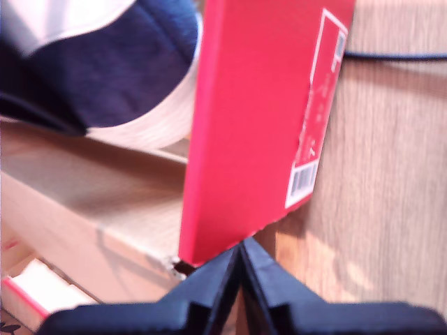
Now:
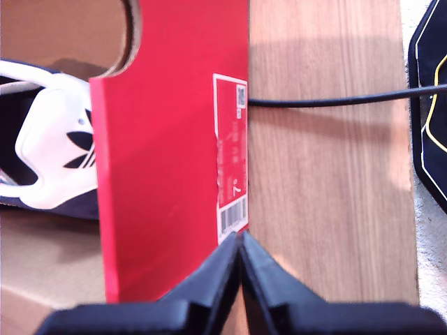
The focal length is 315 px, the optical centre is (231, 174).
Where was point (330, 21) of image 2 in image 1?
out of view
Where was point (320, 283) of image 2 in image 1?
[399, 248]
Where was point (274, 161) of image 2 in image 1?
[365, 108]
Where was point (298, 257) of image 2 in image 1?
[377, 217]
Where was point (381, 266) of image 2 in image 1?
out of view
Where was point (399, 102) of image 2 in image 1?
out of view
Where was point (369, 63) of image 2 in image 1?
out of view
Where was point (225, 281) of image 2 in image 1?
on the gripper
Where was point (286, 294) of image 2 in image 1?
on the gripper
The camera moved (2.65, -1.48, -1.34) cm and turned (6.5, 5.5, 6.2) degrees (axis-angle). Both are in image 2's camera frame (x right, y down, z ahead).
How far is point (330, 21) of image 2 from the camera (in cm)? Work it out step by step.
In image 1: out of view, so can't triangulate
Depth by eye ≈ 17.5 cm
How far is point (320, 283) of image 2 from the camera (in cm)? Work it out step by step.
In image 1: (399, 248)
Lens distortion: small
With the camera's turn undone = (399, 248) rotated by (-6.5, -5.5, -6.2) degrees = (375, 265)
Shift in x = 375 − 320 = 55 px
Pixels from centre = 375 − 231 = 144 px
Depth = (focal length × move right − pixels from centre × move ahead) / shift = (315 × 2.65 − 144 × (-1.34)) / 55 = (834.75 − (-192.96)) / 55 = 1027.71 / 55 = 18.7 cm
